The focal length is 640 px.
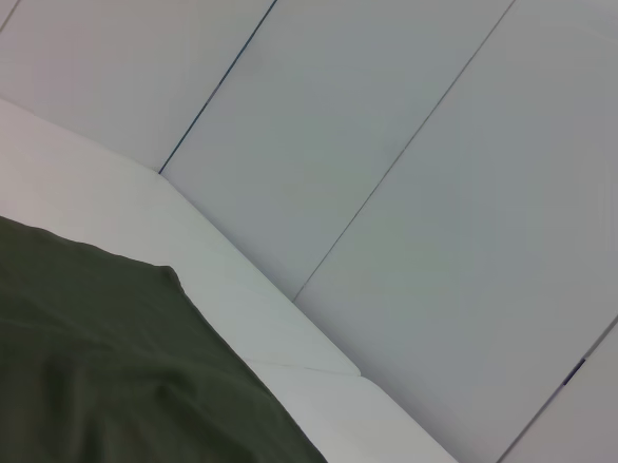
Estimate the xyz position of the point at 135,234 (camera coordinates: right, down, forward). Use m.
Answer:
(-0.216, 0.004, 0.799)

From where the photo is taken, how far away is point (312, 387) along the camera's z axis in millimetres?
722

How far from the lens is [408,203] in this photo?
3.274 feet

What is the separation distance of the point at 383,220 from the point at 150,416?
630 mm

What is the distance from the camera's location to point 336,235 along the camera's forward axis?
1044 millimetres

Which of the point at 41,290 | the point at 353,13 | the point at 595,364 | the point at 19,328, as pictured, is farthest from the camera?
the point at 353,13

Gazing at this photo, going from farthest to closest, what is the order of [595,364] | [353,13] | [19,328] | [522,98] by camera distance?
[353,13] > [522,98] > [595,364] > [19,328]

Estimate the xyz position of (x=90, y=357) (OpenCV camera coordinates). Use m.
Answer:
(-0.150, 0.086, 0.439)

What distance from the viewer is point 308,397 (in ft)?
2.24

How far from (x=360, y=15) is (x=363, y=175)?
0.940ft

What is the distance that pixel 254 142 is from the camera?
115.9 cm

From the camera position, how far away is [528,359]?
86.5cm

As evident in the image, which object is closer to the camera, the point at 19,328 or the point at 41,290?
the point at 19,328

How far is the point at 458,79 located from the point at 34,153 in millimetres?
625

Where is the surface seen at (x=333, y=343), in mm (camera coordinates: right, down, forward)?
(39, 175, 1001)

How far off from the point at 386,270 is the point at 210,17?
0.54 meters

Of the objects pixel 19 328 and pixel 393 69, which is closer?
pixel 19 328

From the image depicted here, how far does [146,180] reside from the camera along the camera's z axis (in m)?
1.10

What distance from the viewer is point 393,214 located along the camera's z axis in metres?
1.01

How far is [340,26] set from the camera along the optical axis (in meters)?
1.12

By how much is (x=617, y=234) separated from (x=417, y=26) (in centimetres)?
45.5

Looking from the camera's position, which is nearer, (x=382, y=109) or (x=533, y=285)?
(x=533, y=285)

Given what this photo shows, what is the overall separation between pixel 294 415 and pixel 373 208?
1.554 ft
